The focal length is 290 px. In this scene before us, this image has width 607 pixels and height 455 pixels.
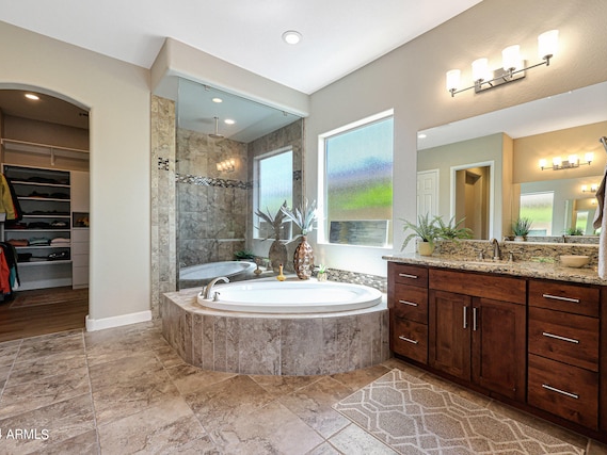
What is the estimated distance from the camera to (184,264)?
3.45 metres

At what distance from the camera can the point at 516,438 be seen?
148cm

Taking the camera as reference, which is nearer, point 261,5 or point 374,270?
point 261,5

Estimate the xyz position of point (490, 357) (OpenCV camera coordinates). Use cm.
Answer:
(120, 83, 179)

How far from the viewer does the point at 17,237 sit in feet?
16.4

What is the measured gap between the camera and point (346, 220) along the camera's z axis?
141 inches

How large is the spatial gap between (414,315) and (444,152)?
1457 millimetres

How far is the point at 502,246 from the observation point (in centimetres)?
217

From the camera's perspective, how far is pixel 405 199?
282cm

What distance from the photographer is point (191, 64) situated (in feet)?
9.78

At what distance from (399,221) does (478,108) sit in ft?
3.87

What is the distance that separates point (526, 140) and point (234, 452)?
275cm

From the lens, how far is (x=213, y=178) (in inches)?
153

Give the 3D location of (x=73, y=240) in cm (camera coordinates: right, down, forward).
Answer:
(-397, 22, 512)

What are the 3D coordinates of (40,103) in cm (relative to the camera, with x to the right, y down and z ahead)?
(-380, -179, 429)

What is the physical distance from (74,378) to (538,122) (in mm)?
3855

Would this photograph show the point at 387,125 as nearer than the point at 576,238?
No

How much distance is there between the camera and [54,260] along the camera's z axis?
5.04 meters

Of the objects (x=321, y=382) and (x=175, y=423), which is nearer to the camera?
(x=175, y=423)

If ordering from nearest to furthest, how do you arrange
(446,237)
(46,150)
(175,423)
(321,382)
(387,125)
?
(175,423) < (321,382) < (446,237) < (387,125) < (46,150)

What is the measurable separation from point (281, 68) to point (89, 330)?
3.55 meters

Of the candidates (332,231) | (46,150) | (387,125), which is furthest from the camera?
(46,150)

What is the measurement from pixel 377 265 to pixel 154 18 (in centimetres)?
316
